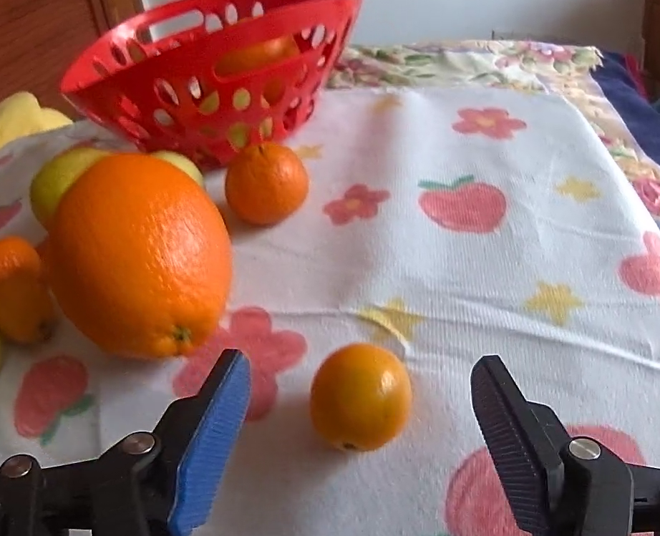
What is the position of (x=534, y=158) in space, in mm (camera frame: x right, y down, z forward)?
(129, -68, 251)

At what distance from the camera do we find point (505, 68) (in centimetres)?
102.1

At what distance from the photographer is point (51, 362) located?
0.187 meters

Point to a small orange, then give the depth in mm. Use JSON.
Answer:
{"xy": [361, 396], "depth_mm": 126}

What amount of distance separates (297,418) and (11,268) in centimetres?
18.0

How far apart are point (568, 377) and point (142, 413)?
0.550 feet

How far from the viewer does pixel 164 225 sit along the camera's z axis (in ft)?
0.471

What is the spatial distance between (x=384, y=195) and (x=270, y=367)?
117 mm

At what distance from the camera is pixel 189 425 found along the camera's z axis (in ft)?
0.289

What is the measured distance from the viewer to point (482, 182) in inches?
9.45

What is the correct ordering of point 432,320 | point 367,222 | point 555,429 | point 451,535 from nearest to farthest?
point 555,429 < point 451,535 < point 432,320 < point 367,222

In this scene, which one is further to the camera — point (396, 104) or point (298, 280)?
point (396, 104)

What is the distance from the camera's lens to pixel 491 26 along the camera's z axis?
5.634 ft

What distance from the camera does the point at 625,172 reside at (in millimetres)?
640

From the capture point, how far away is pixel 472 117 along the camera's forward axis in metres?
0.300

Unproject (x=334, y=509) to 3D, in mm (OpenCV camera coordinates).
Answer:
(0, 78, 127)

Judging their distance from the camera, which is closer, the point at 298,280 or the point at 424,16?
the point at 298,280
